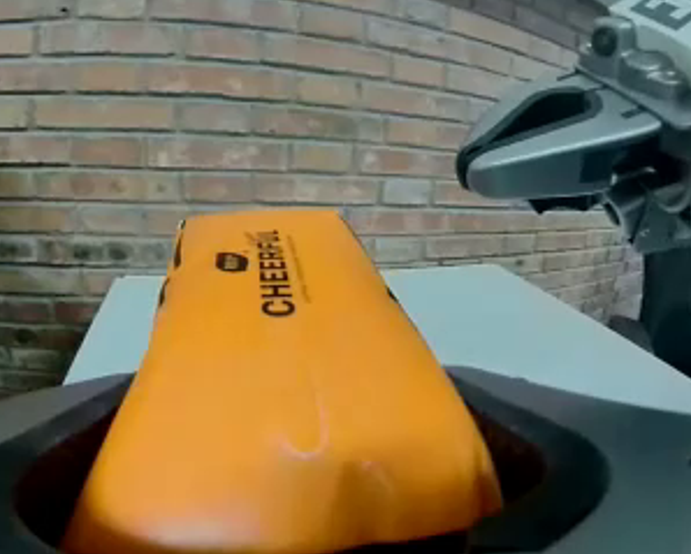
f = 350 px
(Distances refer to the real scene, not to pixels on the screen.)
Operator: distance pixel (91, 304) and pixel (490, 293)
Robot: It comes to 0.735 meters.
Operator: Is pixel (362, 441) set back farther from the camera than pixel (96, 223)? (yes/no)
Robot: No.
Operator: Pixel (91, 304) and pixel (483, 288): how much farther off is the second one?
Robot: 0.165 meters.
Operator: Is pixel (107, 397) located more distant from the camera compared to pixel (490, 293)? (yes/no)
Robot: No.
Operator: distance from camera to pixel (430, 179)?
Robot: Around 0.675 meters.
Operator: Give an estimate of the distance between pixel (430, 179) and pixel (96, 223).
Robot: Straight line: 0.618 meters.
